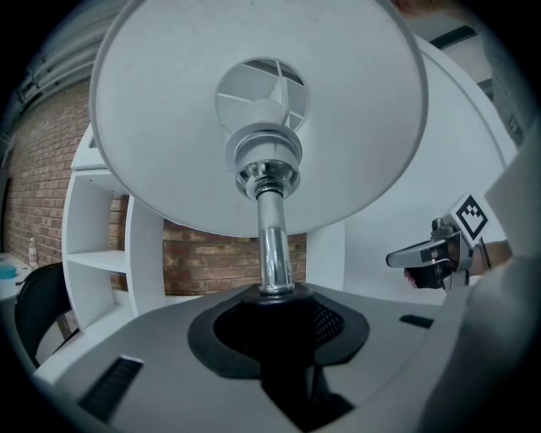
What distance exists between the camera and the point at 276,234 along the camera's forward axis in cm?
8.1

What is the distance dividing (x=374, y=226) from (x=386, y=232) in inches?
2.86

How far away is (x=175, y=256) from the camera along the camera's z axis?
0.478 meters

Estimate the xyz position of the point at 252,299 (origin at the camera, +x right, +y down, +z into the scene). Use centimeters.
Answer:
(-1.1, 4.5, 6.3)

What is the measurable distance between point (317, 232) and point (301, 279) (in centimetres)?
32.9

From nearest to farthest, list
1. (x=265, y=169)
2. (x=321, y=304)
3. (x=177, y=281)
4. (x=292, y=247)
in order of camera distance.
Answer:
(x=321, y=304), (x=265, y=169), (x=177, y=281), (x=292, y=247)

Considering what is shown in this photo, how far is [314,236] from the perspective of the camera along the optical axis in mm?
643

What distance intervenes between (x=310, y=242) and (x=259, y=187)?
2.084ft

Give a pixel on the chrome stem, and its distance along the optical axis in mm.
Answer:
(272,246), 78 mm

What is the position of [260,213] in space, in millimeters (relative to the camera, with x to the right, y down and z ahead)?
(-8, -3, 88)

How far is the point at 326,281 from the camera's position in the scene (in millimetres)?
540

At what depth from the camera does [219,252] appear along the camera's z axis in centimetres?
56.2

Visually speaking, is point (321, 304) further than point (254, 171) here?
No

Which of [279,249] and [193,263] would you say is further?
[193,263]

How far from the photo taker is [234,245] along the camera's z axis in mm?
596

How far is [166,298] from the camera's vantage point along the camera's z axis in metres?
0.376

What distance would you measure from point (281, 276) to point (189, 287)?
0.628 m

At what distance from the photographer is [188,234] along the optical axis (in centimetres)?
51.5
